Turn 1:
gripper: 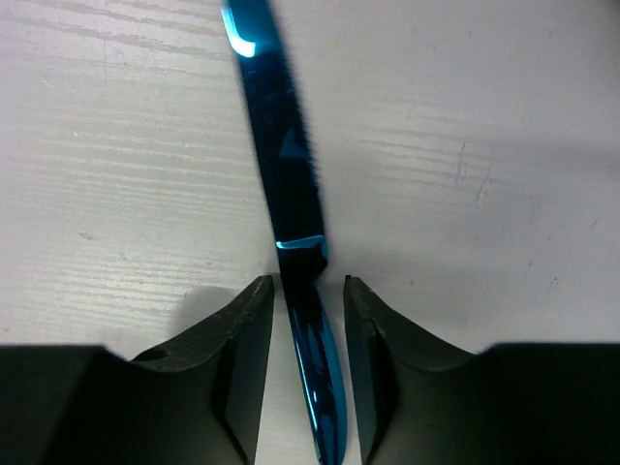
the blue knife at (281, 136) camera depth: 134 mm
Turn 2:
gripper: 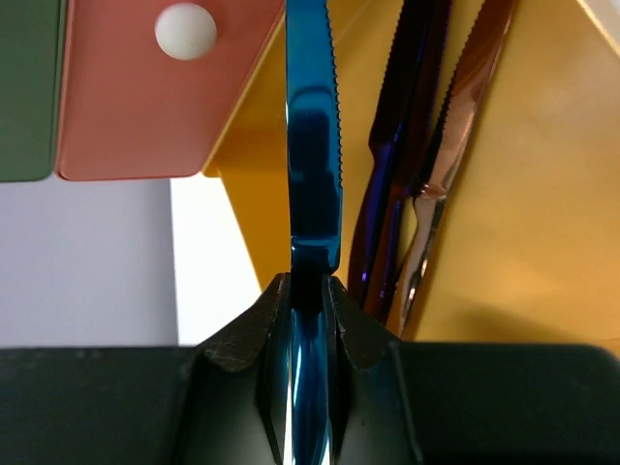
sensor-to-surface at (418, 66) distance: 185 mm
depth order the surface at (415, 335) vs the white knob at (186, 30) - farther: The surface at (415, 335)
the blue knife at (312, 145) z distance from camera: 135 mm
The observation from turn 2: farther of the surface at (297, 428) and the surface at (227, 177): The surface at (227, 177)
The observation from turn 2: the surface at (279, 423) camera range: 88 mm
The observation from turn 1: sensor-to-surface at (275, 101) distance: 131 mm
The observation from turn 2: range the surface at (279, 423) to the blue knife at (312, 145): 89 mm
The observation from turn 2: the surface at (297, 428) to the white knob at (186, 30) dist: 140 mm
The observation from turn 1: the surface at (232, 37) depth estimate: 126 mm
